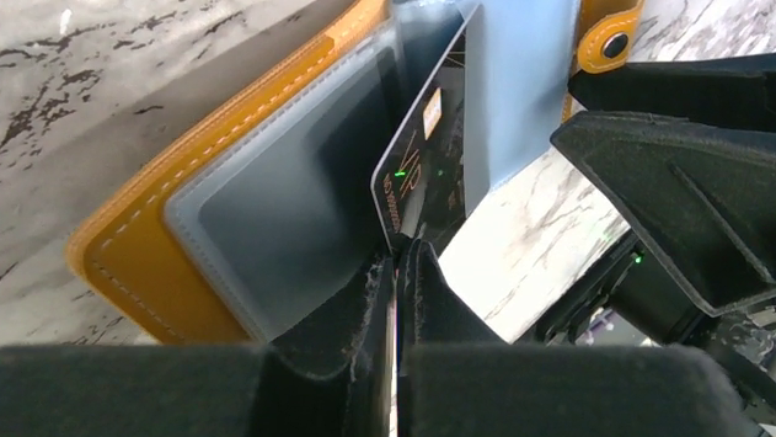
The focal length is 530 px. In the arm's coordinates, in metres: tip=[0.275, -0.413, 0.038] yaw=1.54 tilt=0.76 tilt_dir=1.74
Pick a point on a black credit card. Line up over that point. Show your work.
Black credit card: pixel (418, 174)
Where the gripper would land: (358, 212)
Offset right in the image ~ 0.005 m
Offset up in the image ~ 0.027 m
Image right, in the arm's axes = (cos(yaw), sin(yaw)) = (cos(1.54), sin(1.54)) = (0.031, 1.000)
Image up, in the arm's axes = (-sin(yaw), cos(yaw)) = (-1.000, 0.031)
Move = offset right * image right + offset up * image up = 0.005 * (0.031, 1.000) + 0.027 * (-1.000, 0.031) = (-0.027, 0.006) m
New position = tip + move = (0.275, -0.413) + (-0.027, 0.006) = (0.248, -0.407) m
Length of the move = sqrt((-0.027)**2 + 0.006**2) = 0.028 m
Already lined up (within 0.02 m)? 0.028 >= 0.02, so no
